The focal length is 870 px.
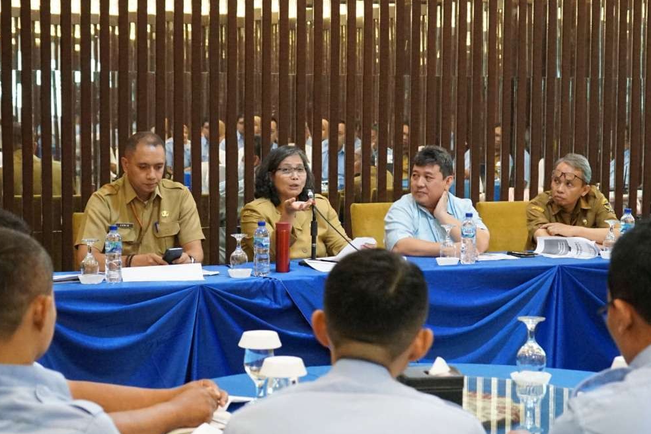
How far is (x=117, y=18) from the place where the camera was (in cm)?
540

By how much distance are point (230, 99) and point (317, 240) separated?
144 centimetres

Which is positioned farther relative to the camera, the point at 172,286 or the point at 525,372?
the point at 172,286

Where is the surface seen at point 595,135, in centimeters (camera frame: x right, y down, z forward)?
(191, -57, 618)

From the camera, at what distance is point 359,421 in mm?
1201

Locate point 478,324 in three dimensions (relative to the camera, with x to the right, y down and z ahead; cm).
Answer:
(66, 47, 380)

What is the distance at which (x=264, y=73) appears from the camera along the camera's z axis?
5598 mm

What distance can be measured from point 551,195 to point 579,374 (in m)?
2.52

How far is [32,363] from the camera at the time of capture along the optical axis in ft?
4.69

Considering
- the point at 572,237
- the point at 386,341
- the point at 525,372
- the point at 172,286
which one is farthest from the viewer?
the point at 572,237

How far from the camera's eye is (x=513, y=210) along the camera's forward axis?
5.17 meters

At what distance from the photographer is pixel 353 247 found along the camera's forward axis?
12.8 ft

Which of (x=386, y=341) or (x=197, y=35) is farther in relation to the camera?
(x=197, y=35)

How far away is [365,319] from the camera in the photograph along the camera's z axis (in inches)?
53.6

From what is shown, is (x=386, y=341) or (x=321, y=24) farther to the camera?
(x=321, y=24)

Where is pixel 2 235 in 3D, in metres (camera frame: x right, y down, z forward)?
(-0.52, 0.03, 1.41)

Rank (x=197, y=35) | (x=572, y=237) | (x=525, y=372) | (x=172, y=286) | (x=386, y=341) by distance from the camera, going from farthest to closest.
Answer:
1. (x=197, y=35)
2. (x=572, y=237)
3. (x=172, y=286)
4. (x=525, y=372)
5. (x=386, y=341)

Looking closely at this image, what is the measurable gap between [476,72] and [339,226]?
1937mm

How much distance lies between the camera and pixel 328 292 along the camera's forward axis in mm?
1398

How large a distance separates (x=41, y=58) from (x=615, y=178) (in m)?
3.98

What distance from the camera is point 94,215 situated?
414 cm

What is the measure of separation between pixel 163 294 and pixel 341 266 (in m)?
2.11

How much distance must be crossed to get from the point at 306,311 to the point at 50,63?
2648 millimetres
